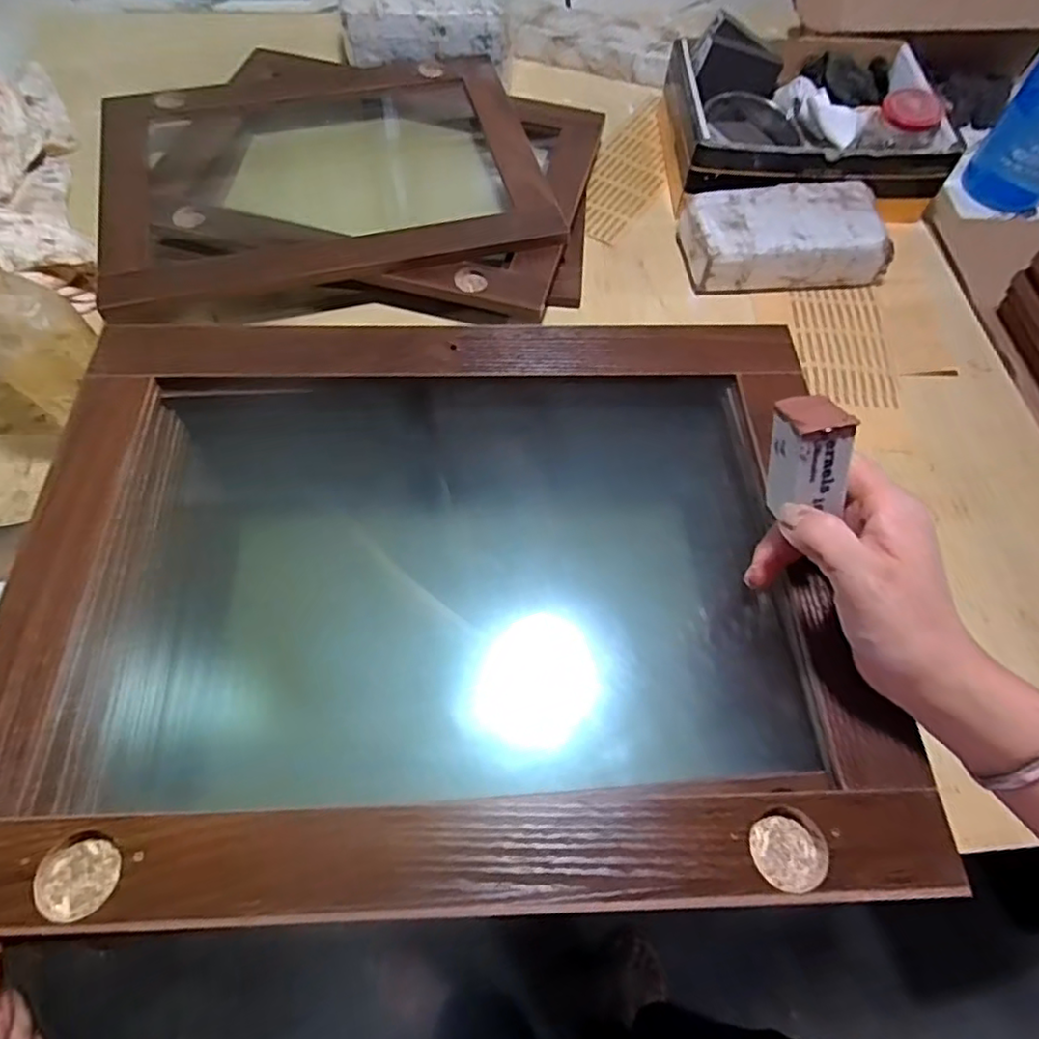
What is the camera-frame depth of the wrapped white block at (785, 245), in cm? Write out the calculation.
Edge pixels: (677, 243), (888, 231)
Real size parallel to the image plane ≈ 24.1 cm
Size in the image = √((888 - 677)² + (243 - 231)²) = 211 px
Focal length ≈ 630 px
Depth = focal length · real size / size in the image = 630 · 24.1 / 211 = 72.0 cm
